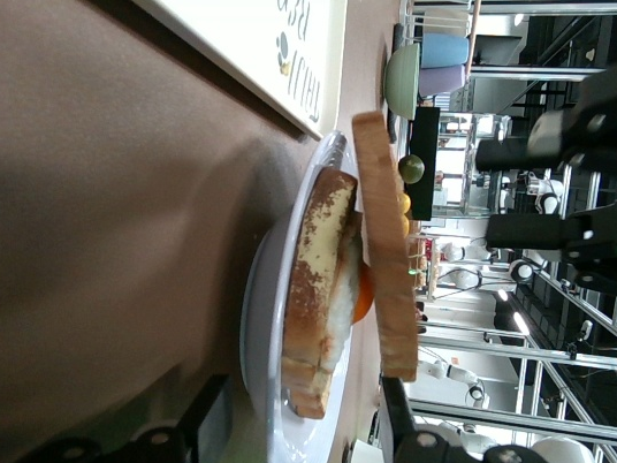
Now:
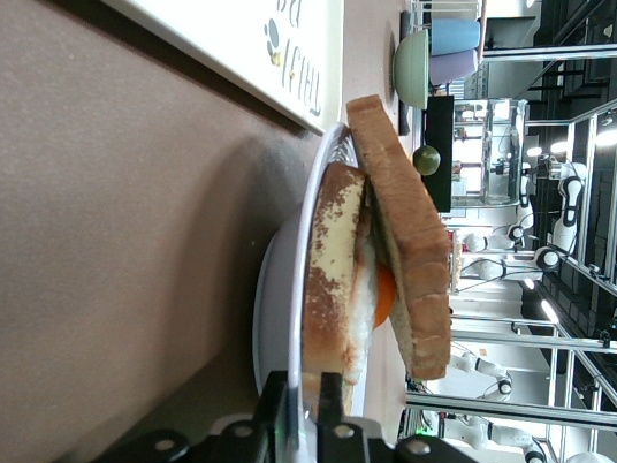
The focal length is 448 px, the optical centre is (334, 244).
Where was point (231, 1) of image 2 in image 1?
[252, 17]
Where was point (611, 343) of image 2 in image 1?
[578, 356]
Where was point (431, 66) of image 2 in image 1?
[420, 78]
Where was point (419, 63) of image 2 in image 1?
[409, 75]
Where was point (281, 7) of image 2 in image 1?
[291, 21]
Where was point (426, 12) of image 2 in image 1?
[418, 25]
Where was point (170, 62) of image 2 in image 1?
[200, 71]
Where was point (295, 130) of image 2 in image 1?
[295, 134]
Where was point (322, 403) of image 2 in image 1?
moved
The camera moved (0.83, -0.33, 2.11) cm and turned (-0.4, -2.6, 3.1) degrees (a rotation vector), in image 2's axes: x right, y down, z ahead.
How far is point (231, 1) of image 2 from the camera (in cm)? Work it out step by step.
Same point in image 1: (252, 17)
Lens distortion: small
With the camera's turn undone = (252, 17) rotated by (0.4, 2.6, -3.1) degrees = (260, 19)
Disparity in x = 260 - 231 = 29 px
Pixels from centre = 260 - 334 = -74 px
Depth = (focal length * move right - pixels from centre * move ahead) / disparity = (448 * 0.83 - (-74) * 2.11) / 29 = (371.84 - (-156.14)) / 29 = 527.98 / 29 = 18.2 cm
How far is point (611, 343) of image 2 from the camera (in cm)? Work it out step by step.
Same point in image 1: (578, 356)
Lens distortion: small
With the camera's turn undone = (578, 356) rotated by (0.4, 2.6, -3.1) degrees = (610, 341)
Disparity in y = 341 - 343 = -2 px, too small to triangulate
Estimated depth: about 178.3 cm
